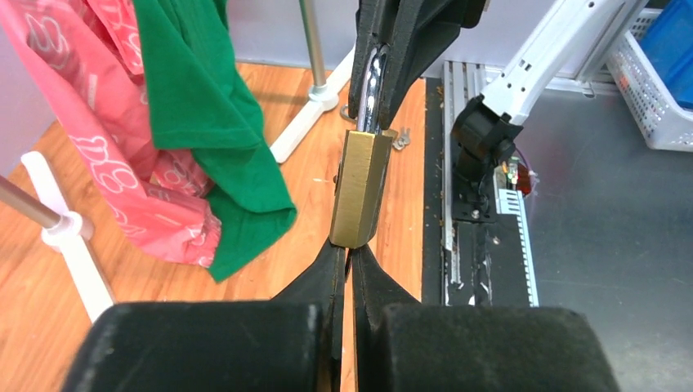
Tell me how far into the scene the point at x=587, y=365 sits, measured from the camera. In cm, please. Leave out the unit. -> 3.1
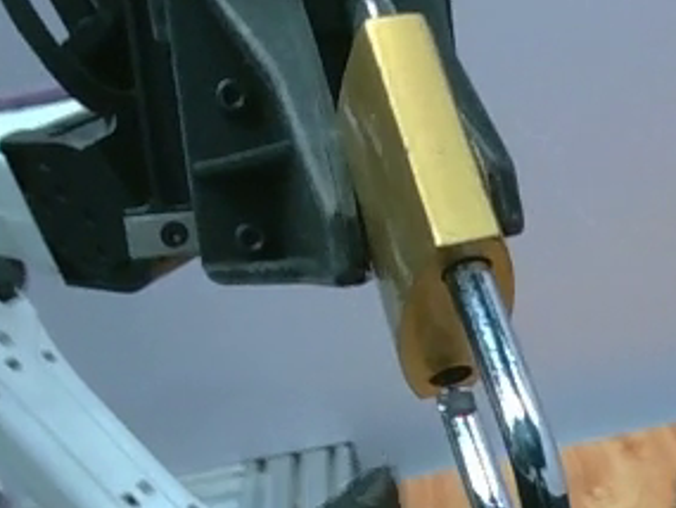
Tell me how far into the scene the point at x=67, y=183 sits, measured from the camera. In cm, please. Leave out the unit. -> 36.5
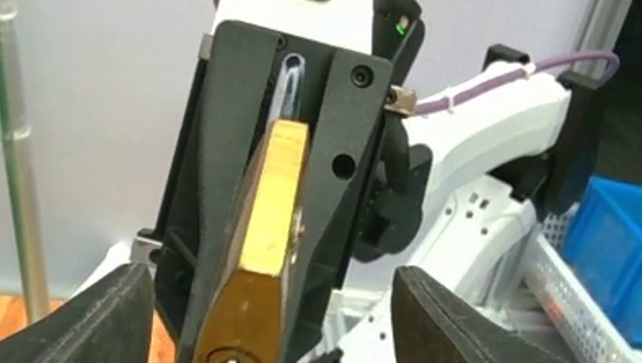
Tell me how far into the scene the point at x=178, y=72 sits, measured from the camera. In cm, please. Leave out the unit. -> 74.5
